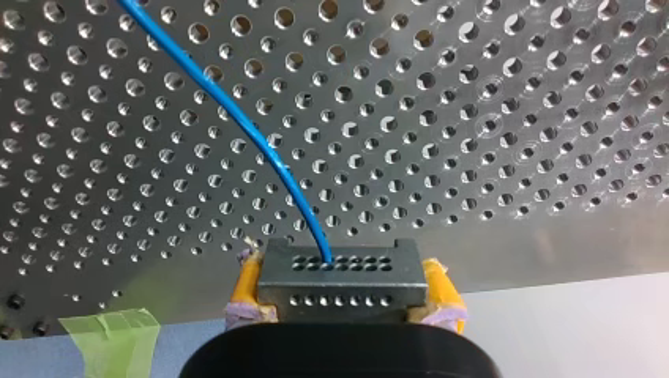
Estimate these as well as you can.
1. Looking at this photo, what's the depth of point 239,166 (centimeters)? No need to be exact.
26 centimeters.
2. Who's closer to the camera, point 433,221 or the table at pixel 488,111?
The table at pixel 488,111.
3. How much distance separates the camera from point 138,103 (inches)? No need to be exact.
9 inches.
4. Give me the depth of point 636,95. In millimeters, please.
232 millimeters.
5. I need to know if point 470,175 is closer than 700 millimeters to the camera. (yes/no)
Yes.
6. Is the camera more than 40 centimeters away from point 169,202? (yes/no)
No.
